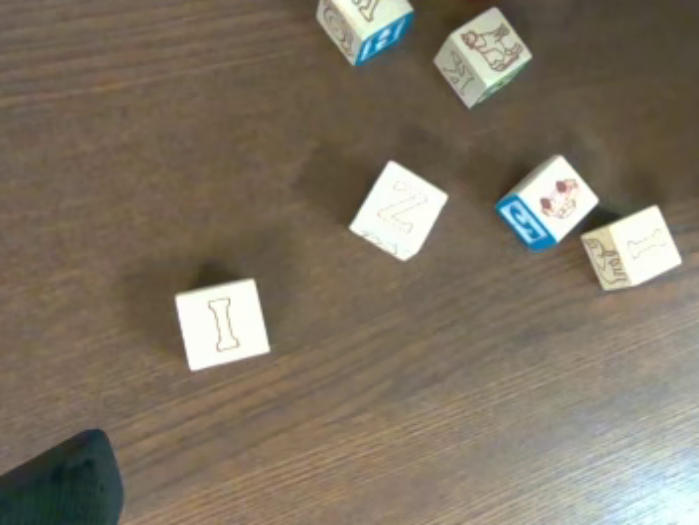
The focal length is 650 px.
Splitting the picture with one vertical line so the plain-topped block at <632, 251> and the bone-picture block at <483, 56> land on different sides, which side gets the plain-topped block at <632, 251>: left or right? Right.
Would denying that the plain-topped block at <632, 251> is to the left of the bone-picture block at <483, 56> be a mistake? No.
